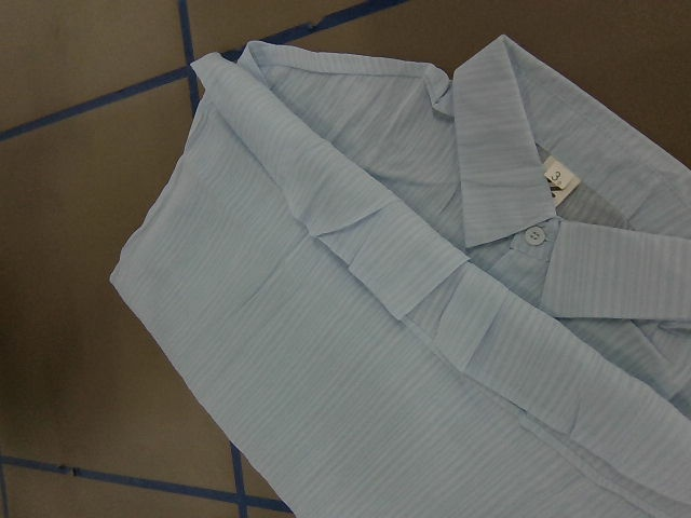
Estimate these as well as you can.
point (184, 260) to point (435, 194) dist (m): 0.240
which farther point (435, 194) vs point (184, 260): point (184, 260)
real distance point (110, 94) to point (193, 341) (m): 0.257
relative depth point (205, 307) wrt point (316, 71) (m): 0.061
